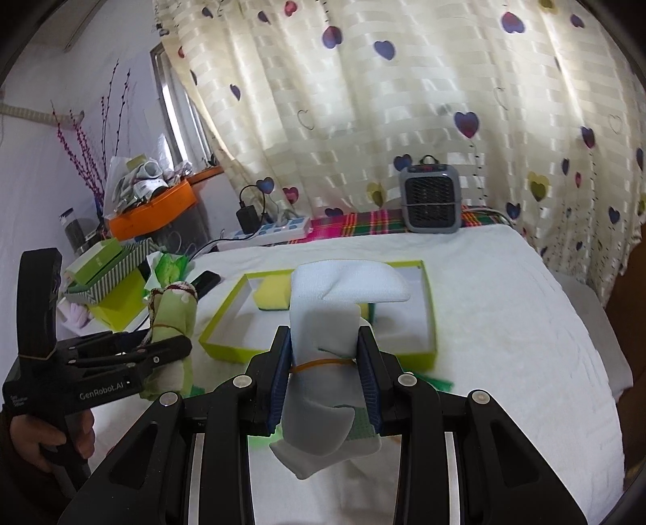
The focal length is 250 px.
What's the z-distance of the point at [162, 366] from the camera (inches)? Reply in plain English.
Seen from the camera, the point at [162, 366] lies at a depth of 6.3 inches.
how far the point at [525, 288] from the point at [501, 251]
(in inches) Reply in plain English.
A straight line from the point at [525, 288] to the point at [501, 251] would be 3.7 inches long.
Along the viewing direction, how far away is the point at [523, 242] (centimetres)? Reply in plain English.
The point at [523, 242] appears at a camera distance of 32.7 centimetres.
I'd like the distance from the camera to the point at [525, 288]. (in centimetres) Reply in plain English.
From the viewpoint of this photo, the point at [525, 288] is 25.6 centimetres away.
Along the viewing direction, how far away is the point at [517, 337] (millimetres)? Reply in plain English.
Looking through the camera, the point at [517, 337] is about 207 millimetres away.
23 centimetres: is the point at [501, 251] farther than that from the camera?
Yep.
